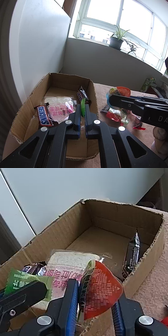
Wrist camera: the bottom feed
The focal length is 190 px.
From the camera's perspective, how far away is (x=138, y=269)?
0.20 meters

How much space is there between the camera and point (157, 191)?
0.77m

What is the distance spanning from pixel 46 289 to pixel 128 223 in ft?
0.63

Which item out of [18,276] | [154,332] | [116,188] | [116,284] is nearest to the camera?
[154,332]

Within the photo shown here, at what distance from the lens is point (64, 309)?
0.09 meters

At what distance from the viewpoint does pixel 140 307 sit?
91 mm

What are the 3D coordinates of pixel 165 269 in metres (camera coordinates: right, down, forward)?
(0.117, 0.027, 0.248)

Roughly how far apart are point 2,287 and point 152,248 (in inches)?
8.94

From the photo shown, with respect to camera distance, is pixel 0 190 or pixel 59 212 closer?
pixel 0 190

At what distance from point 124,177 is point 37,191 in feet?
0.97

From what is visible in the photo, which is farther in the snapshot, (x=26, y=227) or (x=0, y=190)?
(x=26, y=227)

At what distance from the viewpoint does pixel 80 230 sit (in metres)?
0.35

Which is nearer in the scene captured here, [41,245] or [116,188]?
[41,245]

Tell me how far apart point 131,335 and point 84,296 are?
0.04 m

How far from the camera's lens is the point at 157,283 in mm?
238

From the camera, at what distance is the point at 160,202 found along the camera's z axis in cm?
80.4

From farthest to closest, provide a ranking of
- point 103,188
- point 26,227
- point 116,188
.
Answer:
point 116,188, point 103,188, point 26,227

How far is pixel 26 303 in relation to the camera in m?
0.14

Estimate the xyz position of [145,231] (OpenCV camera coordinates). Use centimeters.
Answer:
(9.6, -3.1, 27.5)

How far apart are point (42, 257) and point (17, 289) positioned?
0.558ft

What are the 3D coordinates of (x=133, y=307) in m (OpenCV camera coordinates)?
(0.025, 0.029, 0.091)

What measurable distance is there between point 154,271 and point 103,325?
0.12 m

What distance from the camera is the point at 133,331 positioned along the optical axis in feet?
0.25
